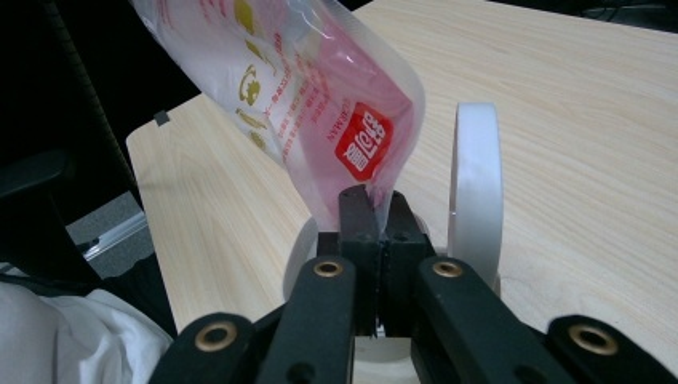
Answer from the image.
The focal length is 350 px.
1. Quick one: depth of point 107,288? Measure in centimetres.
approximately 44.1cm
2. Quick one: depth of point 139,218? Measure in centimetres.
approximately 136.6cm
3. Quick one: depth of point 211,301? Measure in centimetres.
approximately 30.9cm
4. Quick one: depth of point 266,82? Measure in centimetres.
approximately 15.1cm
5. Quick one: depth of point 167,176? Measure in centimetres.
approximately 45.9cm
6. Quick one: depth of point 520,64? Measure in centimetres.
approximately 42.3cm
